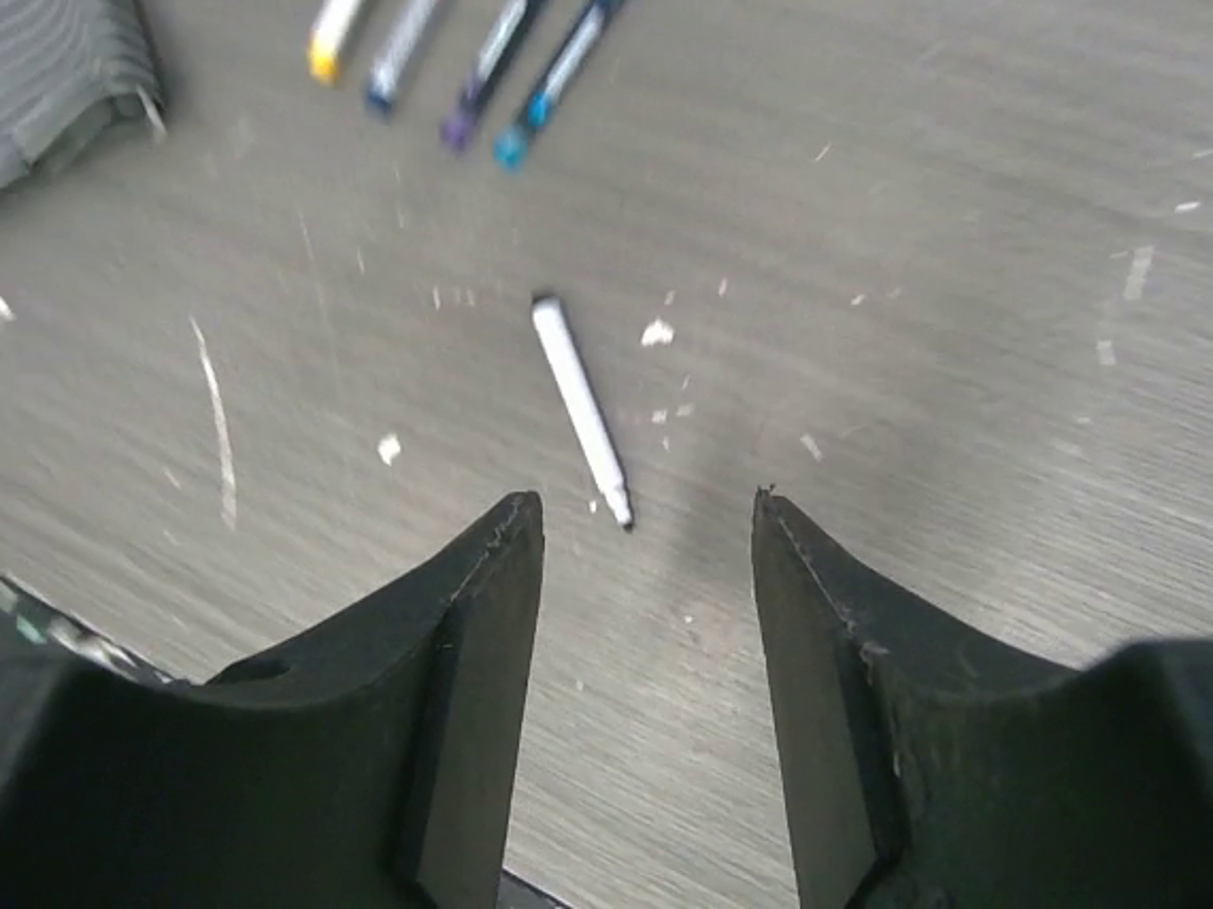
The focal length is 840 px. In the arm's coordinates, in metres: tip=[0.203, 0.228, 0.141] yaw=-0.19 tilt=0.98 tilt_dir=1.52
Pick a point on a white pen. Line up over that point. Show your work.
White pen: pixel (547, 313)
Spot straight below the gripper: (723, 497)
Error right in the image ≈ -0.061 m
Error up in the image ≈ 0.064 m
Image right, in the arm's axes = (cos(yaw), sin(yaw)) = (cos(-0.19), sin(-0.19)) = (0.982, -0.189)
Image up, in the arm's axes = (-sin(yaw), cos(yaw)) = (0.189, 0.982)
Move = error right · image right + error up · image up = -0.061 · (0.982, -0.189) + 0.064 · (0.189, 0.982) = (-0.048, 0.074) m
New position = tip + move = (0.203, 0.228) + (-0.048, 0.074) = (0.155, 0.302) m
Length of the move = √((-0.048)² + 0.074²) = 0.088 m
Lined up before moving (within 0.02 m)? 0.088 ≥ 0.02, so no
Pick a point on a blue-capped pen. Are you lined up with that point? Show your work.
Blue-capped pen: pixel (533, 120)
Spot straight below the gripper: (723, 497)
Error right in the image ≈ -0.066 m
Error up in the image ≈ 0.132 m
Image right, in the arm's axes = (cos(yaw), sin(yaw)) = (cos(-0.19), sin(-0.19)) = (0.982, -0.189)
Image up, in the arm's axes = (-sin(yaw), cos(yaw)) = (0.189, 0.982)
Move = error right · image right + error up · image up = -0.066 · (0.982, -0.189) + 0.132 · (0.189, 0.982) = (-0.040, 0.142) m
New position = tip + move = (0.203, 0.228) + (-0.040, 0.142) = (0.163, 0.370) m
Length of the move = √((-0.040)² + 0.142²) = 0.148 m
Lined up (within 0.02 m)? 0.148 ≥ 0.02, so no
